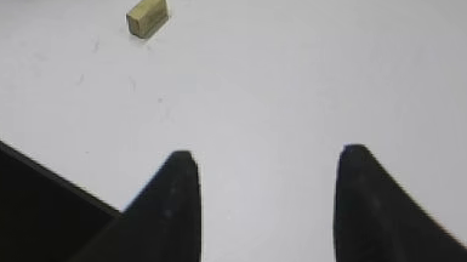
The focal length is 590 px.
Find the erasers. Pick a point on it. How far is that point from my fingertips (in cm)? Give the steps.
Where the fingertips would meet: at (271, 195), depth: about 12.1 cm
Erasers: at (147, 12), depth: about 43.3 cm
Ahead = object depth - fingertip depth = 43.3 - 12.1 = 31.2 cm
Right of the fingertips: about -9.3 cm
Down from the fingertips: about -6.8 cm
Straight-line distance = sqrt(ahead^2 + right^2 + down^2) = sqrt(31.2^2 + (-9.3)^2 + (-6.8)^2) = 33.3 cm
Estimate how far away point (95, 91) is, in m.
0.413
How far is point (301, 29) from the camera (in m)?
0.454
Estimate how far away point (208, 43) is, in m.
0.444
